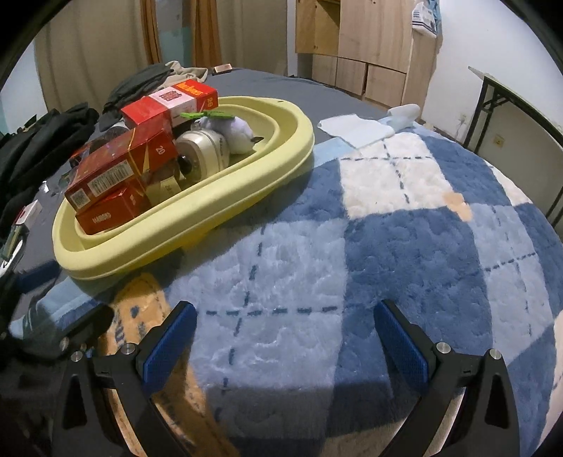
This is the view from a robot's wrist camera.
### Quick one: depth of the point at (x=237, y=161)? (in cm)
18.1

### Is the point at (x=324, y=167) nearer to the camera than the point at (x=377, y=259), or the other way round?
point at (x=377, y=259)

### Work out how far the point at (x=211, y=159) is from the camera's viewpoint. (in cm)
15.6

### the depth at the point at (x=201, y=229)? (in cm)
12.7

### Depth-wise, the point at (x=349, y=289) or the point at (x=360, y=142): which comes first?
point at (x=349, y=289)

